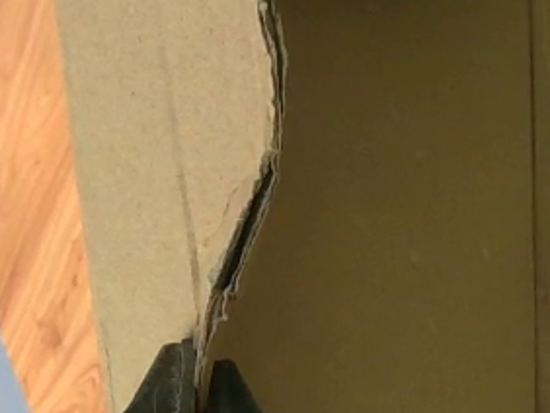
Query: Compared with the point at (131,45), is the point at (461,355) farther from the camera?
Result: Yes.
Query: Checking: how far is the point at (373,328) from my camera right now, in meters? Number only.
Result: 0.213
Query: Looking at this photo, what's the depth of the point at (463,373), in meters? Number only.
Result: 0.240
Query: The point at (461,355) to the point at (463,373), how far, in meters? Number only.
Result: 0.006
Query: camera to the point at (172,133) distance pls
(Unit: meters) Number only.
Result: 0.134
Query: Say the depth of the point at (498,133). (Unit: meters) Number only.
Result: 0.253
